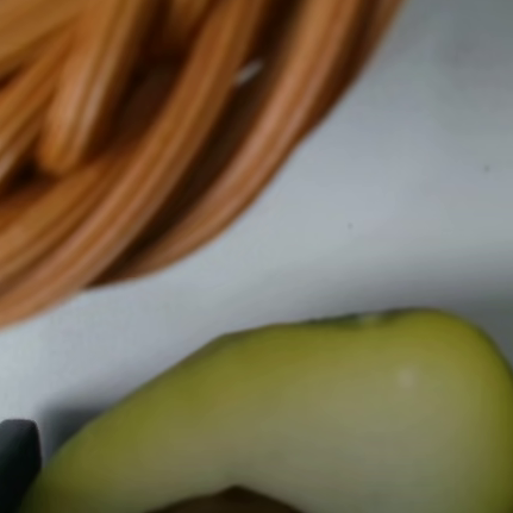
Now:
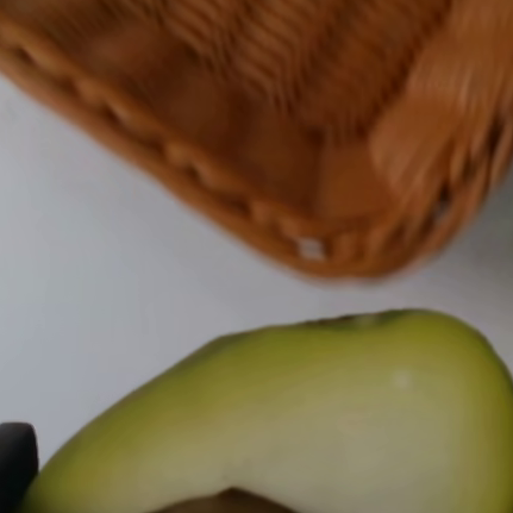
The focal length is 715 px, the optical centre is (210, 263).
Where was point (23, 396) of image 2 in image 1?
out of view
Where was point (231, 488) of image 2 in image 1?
moved
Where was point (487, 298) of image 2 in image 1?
[512, 162]
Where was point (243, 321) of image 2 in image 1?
[42, 367]
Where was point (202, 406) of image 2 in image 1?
moved
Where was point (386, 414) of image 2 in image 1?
moved
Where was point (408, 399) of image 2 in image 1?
moved
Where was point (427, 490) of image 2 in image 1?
moved
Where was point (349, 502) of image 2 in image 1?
moved
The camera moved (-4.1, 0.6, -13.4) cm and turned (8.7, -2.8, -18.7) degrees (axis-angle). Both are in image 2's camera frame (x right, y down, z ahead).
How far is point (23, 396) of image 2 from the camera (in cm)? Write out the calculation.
Match in image 1: out of view, so can't triangulate
Estimated depth: about 26.7 cm
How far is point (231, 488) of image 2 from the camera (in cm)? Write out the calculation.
Match in image 1: it moved, so can't triangulate
Estimated depth: about 8.6 cm
